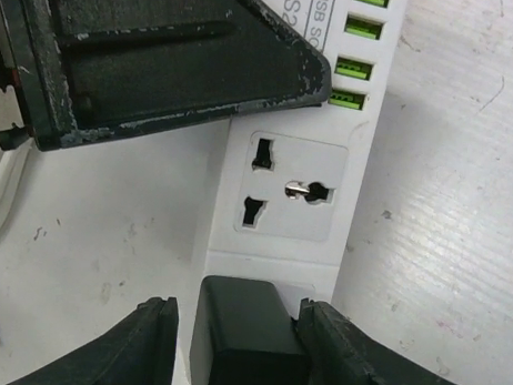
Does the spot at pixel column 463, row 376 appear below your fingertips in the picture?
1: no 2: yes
2
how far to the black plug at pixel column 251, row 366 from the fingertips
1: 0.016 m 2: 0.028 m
2
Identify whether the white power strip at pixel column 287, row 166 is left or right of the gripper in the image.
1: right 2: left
1
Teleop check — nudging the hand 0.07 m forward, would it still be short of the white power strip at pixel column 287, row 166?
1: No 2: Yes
1
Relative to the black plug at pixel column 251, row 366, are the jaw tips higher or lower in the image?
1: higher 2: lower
1
